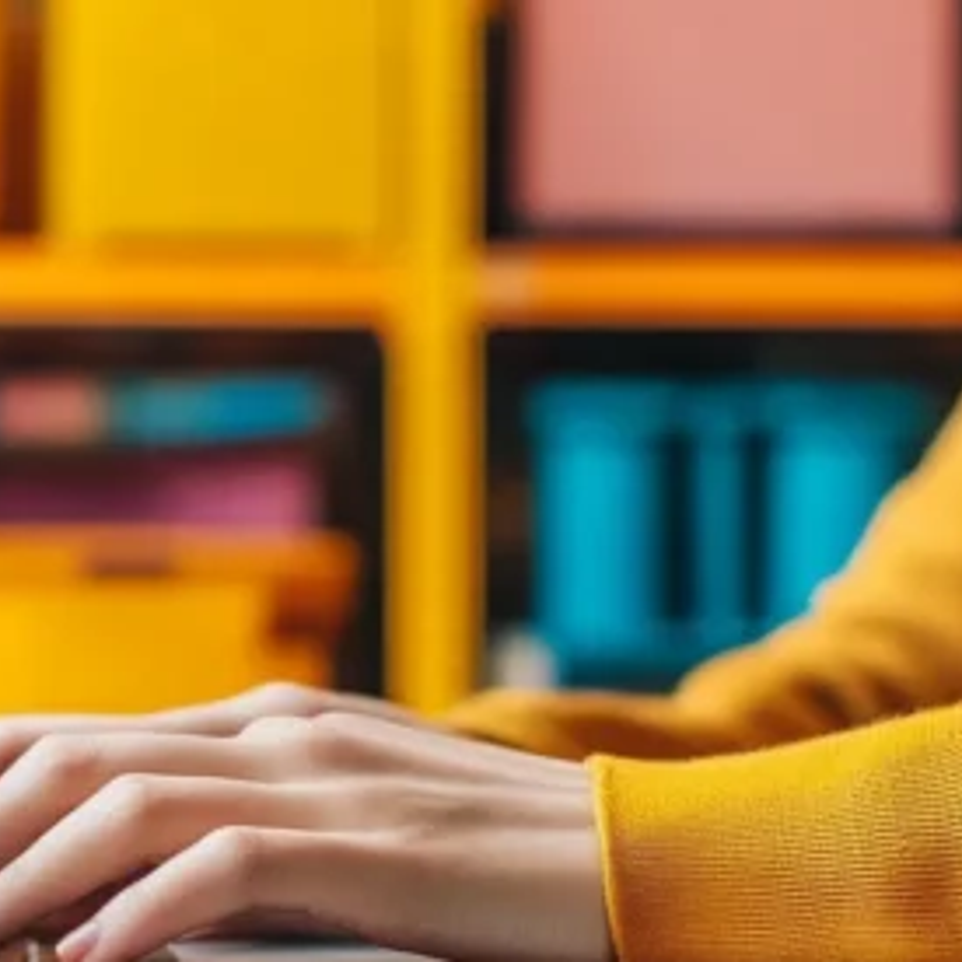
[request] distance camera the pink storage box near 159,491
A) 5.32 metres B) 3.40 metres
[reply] B) 3.40 metres
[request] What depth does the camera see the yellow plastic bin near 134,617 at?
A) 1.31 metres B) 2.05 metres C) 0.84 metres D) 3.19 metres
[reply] D) 3.19 metres
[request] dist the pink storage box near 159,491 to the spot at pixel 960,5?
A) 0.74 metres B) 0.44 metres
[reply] A) 0.74 metres
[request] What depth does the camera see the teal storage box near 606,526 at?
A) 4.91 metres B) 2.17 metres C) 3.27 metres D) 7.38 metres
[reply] C) 3.27 metres
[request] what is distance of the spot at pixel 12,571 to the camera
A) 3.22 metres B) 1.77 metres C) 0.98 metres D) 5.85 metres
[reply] A) 3.22 metres
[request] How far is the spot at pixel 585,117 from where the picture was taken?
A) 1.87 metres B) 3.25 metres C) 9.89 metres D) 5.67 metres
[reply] B) 3.25 metres
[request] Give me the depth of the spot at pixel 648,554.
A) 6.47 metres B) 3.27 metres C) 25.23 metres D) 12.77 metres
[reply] B) 3.27 metres
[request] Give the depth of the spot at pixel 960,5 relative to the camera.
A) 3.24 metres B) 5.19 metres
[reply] A) 3.24 metres
